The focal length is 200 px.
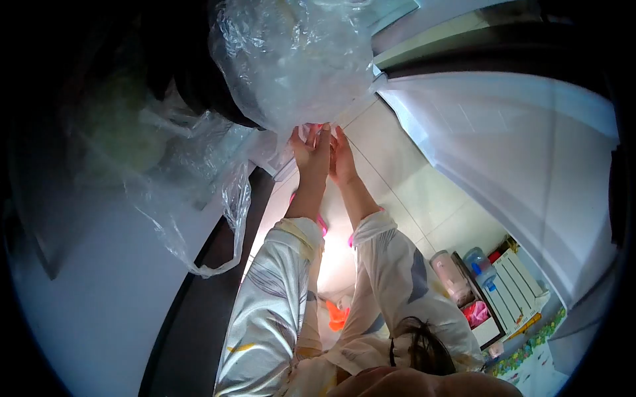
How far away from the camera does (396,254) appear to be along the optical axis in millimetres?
338

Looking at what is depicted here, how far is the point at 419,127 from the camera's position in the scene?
658mm

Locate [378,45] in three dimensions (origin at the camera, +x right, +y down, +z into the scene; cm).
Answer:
(15.7, -37.0, 37.8)

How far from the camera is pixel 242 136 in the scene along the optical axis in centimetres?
22.5

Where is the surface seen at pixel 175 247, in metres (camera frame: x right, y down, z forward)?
(-0.123, 0.045, 0.146)

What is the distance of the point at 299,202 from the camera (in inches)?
13.12

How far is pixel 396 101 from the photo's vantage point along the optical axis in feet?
2.005

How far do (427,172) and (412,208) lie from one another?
0.670ft

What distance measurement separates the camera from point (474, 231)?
1037 millimetres

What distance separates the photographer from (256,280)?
0.840ft

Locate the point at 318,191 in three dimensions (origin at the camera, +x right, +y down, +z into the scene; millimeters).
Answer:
(7, -9, 336)

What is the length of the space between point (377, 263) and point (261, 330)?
0.233m

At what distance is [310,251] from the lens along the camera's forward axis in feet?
1.009

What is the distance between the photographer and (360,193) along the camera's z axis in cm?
40.5
